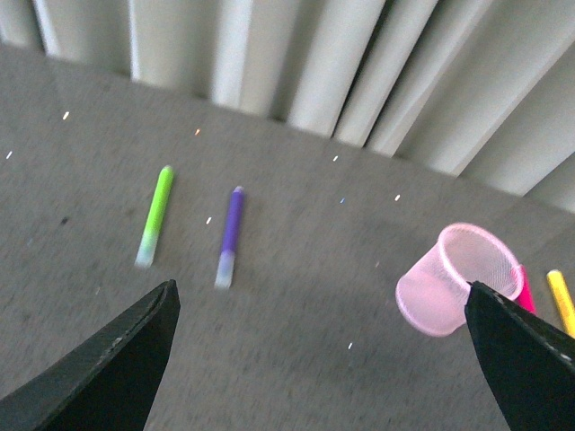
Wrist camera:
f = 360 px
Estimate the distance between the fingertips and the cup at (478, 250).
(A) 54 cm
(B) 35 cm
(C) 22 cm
B

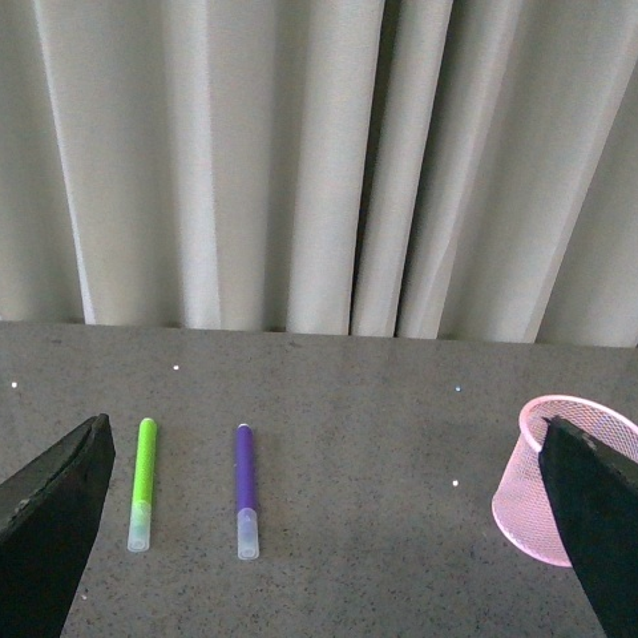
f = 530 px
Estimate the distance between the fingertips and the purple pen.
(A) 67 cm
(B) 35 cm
B

